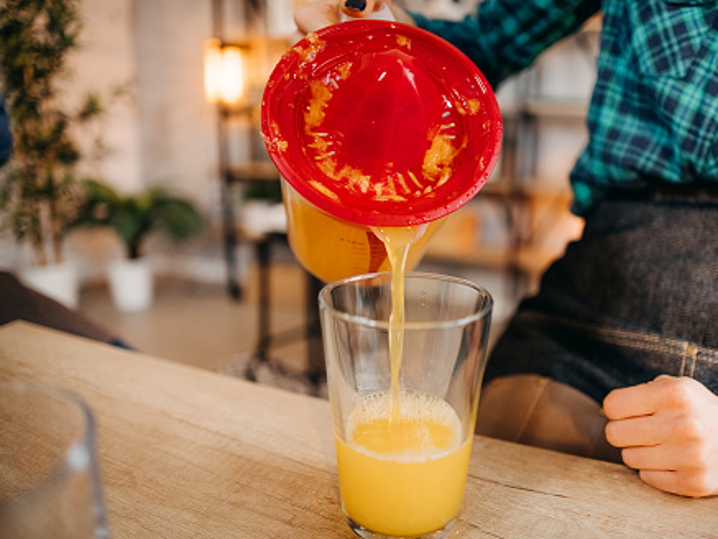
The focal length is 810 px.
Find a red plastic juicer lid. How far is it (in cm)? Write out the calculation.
Location: (382, 124)
Edges: (263, 94), (498, 152)
Size in pixels = √((498 - 263)² + (152 - 94)²) = 242 px
Actual size ≈ 13.7 cm
Depth = focal length × actual size / size in pixels = 810 × 13.7 / 242 = 45.9 cm
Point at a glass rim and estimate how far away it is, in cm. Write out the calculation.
Location: (406, 324)
Edges: (319, 299), (493, 303)
Size in pixels = √((493 - 319)² + (303 - 299)²) = 174 px
Actual size ≈ 8.1 cm
Depth = focal length × actual size / size in pixels = 810 × 8.1 / 174 = 37.7 cm
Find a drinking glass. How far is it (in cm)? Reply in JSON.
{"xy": [405, 401], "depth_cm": 41.3}
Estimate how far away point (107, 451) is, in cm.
45.0
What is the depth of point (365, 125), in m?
0.466
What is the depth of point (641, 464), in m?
0.435
